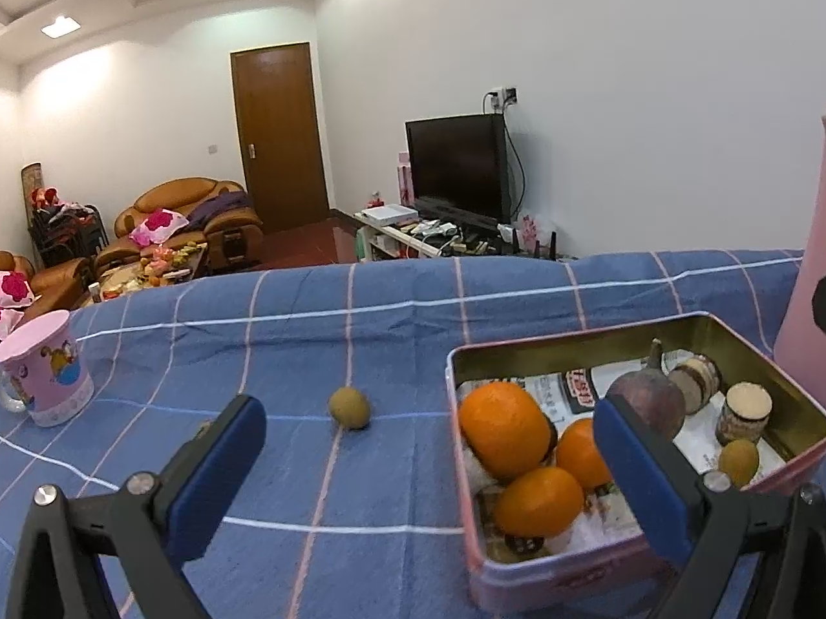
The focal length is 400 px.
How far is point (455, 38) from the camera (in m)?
1.704
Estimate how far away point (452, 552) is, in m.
0.156
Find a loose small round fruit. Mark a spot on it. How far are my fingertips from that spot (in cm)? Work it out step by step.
Where the fingertips would meet: at (426, 388), depth ≈ 13.1 cm
Loose small round fruit: at (349, 408), depth ≈ 24.0 cm
Forward = object depth - fingertip depth = 24.0 - 13.1 = 10.9 cm
Right of the fingertips ≈ -4.9 cm
Down from the fingertips ≈ 4.3 cm
Straight-line distance = √(forward² + right² + down²) = √(10.9² + (-4.9)² + 4.3²) = 12.7 cm
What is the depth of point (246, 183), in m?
3.861
